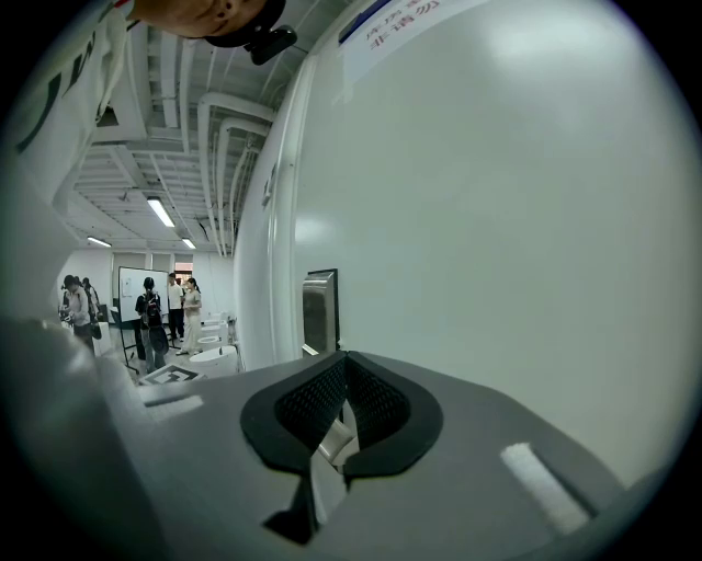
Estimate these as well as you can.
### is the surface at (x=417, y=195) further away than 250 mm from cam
no

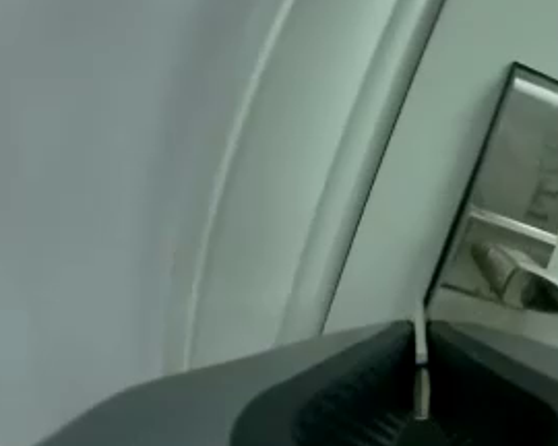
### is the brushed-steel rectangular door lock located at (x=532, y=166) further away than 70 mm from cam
yes

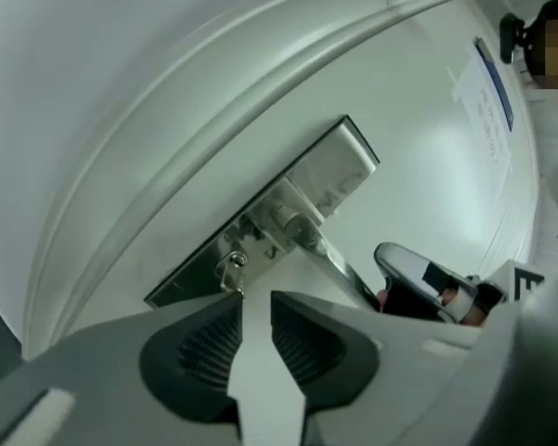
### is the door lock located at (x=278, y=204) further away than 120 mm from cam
yes

